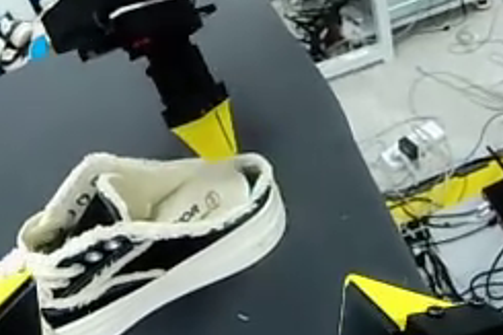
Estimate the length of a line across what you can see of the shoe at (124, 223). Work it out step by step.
Physical span: about 12.1 cm
Edges: (84, 159), (172, 300)
Span in the image = sqrt((172 - 84)^2 + (300 - 159)^2) = 166 px
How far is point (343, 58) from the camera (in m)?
1.657
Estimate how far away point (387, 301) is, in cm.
9.9
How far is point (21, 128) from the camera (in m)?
0.614
